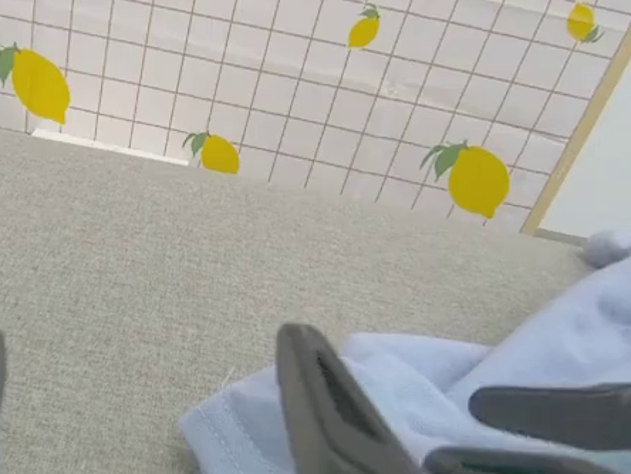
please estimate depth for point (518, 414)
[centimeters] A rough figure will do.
21

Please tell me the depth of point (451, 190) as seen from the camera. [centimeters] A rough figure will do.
100

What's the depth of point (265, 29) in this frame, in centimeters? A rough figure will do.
88

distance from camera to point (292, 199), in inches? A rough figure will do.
17

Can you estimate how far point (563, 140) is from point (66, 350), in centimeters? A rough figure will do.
84

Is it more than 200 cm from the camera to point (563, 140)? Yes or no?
No.

